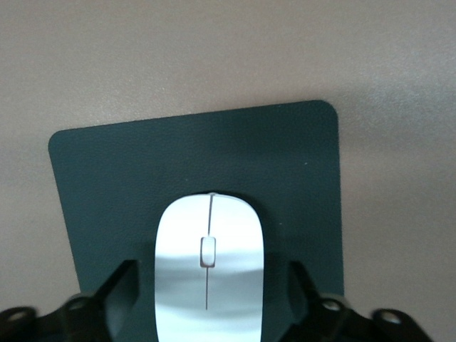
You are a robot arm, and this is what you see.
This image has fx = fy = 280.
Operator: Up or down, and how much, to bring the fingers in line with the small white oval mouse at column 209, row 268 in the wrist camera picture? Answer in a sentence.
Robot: On the wrist cam picture, the small white oval mouse at column 209, row 268 is away from where the fingers aim, vertically, by 1.8 cm up.
